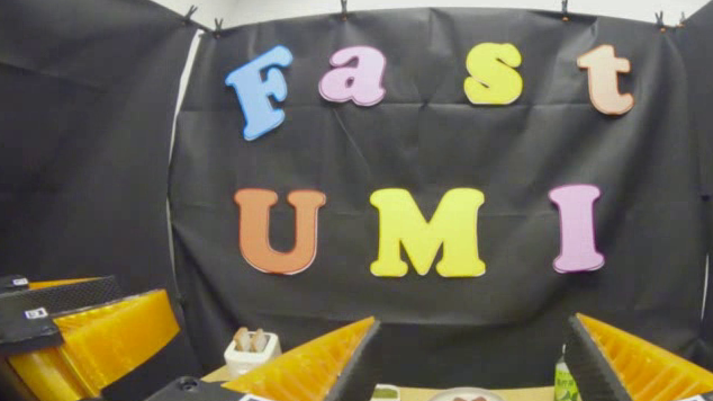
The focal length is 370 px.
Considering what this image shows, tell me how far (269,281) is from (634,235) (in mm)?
1169

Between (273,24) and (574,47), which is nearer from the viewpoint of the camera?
(574,47)

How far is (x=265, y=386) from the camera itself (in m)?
0.098

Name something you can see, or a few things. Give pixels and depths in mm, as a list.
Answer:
- white toaster (251, 349): 842 mm
- green bottle (561, 386): 635 mm

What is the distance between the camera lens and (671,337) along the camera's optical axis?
2.457 ft

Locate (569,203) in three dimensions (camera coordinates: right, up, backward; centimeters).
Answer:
(63.1, -1.6, -94.1)

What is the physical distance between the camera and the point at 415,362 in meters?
1.008

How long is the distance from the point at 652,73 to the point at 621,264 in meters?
0.803

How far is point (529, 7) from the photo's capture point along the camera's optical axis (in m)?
1.077

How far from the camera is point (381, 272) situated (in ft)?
3.542

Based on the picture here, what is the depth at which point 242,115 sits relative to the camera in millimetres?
1148

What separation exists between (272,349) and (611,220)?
1066 mm

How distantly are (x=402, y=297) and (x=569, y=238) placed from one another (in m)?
0.548

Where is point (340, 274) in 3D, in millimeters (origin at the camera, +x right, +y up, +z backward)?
(-59, -255, -1101)

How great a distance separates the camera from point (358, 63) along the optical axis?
1.142 m

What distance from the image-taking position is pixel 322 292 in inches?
43.39

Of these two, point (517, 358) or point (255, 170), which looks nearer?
point (517, 358)
